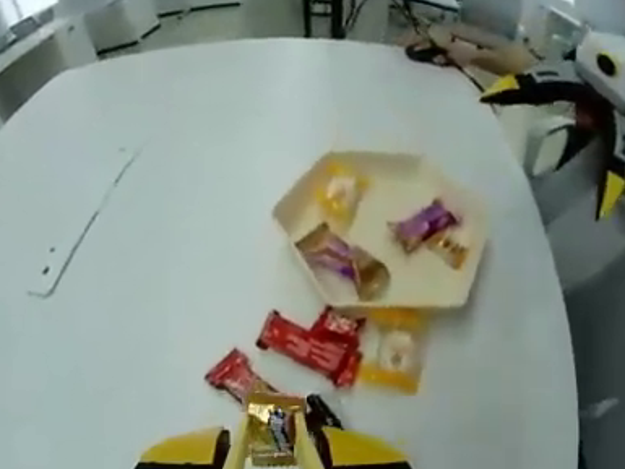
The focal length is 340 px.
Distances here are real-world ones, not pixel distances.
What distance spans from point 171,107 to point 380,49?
48.6 cm

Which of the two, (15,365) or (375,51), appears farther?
(375,51)

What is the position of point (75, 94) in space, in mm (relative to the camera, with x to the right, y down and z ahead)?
(-572, -381, 662)

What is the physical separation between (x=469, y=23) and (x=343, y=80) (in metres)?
2.48

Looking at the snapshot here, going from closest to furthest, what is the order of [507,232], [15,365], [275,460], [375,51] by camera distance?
[275,460] → [15,365] → [507,232] → [375,51]

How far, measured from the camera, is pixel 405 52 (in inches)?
26.95

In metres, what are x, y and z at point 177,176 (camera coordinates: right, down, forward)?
(-0.172, -0.080, 0.420)

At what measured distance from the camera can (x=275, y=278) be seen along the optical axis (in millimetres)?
322

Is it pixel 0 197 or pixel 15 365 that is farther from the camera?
pixel 0 197

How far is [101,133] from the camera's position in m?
0.51

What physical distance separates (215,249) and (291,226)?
0.269 ft

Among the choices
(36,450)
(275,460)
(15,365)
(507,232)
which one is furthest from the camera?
(507,232)

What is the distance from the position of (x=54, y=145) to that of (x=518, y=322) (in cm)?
78.1

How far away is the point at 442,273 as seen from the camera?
322mm

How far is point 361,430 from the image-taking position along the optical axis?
0.23m

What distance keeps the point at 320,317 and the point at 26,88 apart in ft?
10.89

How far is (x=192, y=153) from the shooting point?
451 mm

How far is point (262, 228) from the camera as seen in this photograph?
36.0cm

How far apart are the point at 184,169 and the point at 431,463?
432 mm

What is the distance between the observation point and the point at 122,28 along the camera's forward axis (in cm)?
298.8

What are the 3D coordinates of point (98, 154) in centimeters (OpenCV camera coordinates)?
(-33.9, -14.2, 46.9)

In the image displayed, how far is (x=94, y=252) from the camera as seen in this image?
0.34 metres

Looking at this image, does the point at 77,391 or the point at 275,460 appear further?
the point at 77,391
